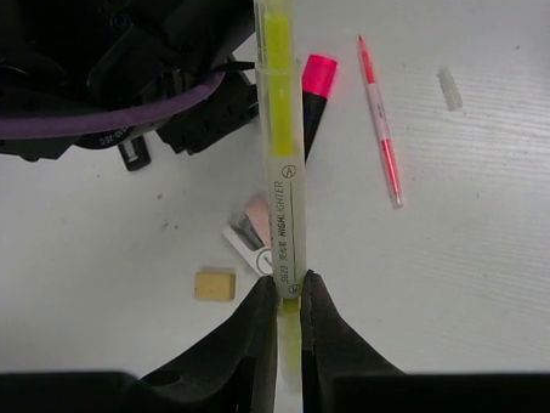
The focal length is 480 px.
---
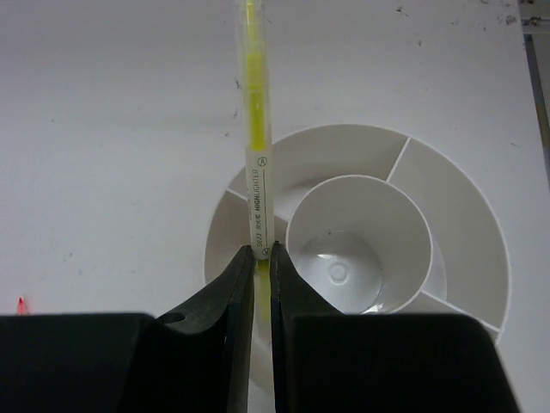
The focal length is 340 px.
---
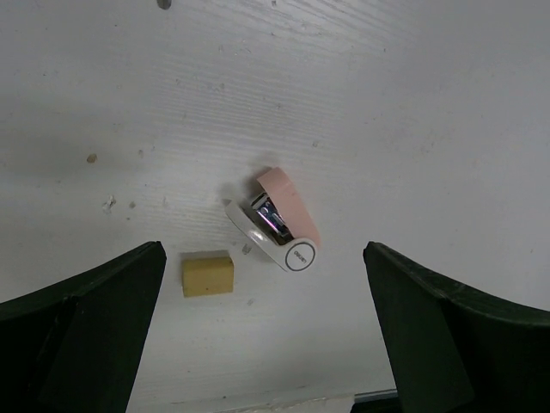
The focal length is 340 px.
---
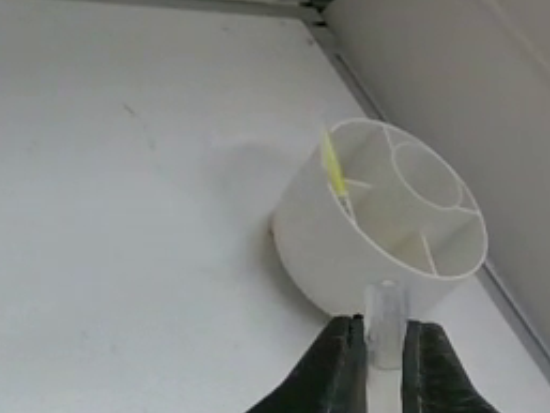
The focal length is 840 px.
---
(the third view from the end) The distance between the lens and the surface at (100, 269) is 27.1 cm.
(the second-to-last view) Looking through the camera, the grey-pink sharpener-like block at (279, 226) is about 20.7 cm away.
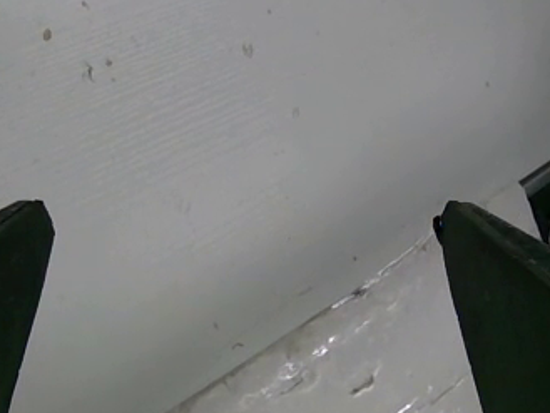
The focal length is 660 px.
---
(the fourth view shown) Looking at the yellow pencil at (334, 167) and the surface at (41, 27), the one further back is the surface at (41, 27).
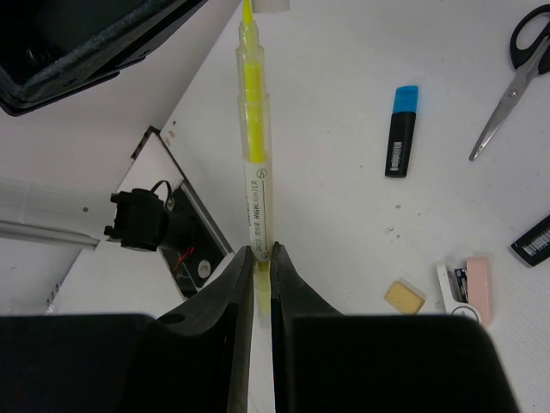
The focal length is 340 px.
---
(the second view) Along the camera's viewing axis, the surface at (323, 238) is 23.5 cm out.
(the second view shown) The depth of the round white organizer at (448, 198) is 16.8 cm.
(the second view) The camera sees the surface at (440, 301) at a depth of 14.3 cm.
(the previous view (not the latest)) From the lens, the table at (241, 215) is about 37.2 cm away.
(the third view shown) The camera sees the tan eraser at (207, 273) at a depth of 21.3 cm.
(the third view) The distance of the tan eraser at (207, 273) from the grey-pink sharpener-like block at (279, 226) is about 5.5 cm.
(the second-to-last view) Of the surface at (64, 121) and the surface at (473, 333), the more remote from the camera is the surface at (64, 121).
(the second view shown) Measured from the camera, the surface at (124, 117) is 31.9 cm away.
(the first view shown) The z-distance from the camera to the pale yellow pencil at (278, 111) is 10.9 cm.
